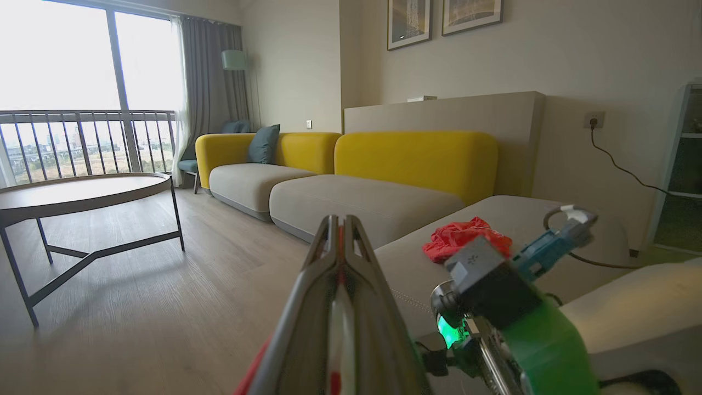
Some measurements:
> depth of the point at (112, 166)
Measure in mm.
2779 millimetres.
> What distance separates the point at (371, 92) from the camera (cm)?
239 centimetres.
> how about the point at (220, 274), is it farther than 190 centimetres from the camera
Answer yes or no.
No.
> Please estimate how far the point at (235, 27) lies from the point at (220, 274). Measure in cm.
309 centimetres.
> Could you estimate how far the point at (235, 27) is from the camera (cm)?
317 centimetres.
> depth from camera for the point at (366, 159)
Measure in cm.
180 centimetres.
